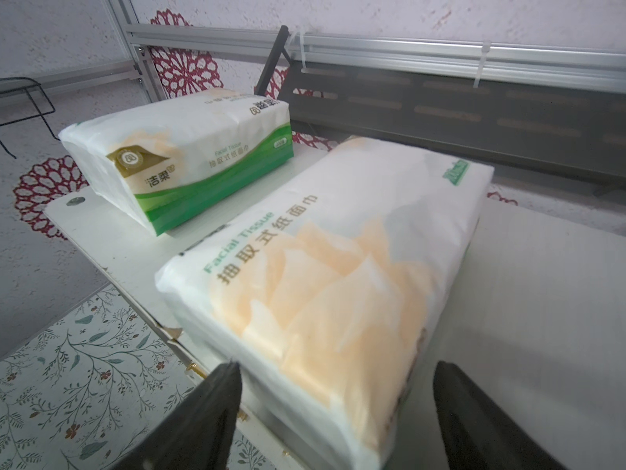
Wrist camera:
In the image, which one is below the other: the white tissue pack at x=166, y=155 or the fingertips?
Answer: the fingertips
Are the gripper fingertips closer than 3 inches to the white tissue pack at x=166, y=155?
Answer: no
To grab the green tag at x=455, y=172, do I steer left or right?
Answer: right
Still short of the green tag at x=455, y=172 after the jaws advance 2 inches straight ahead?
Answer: yes
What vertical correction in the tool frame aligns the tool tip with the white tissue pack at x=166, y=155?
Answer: up: 2.1 inches
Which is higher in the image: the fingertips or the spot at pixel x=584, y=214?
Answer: the spot at pixel x=584, y=214
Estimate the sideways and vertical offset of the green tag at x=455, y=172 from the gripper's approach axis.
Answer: right: 2.4 inches, up: 2.0 inches
